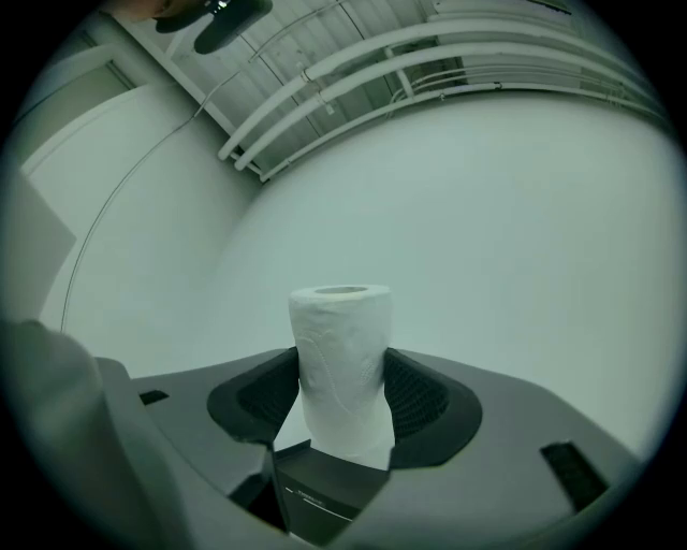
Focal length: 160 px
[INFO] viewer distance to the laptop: Not in view
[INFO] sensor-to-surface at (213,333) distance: 504 mm
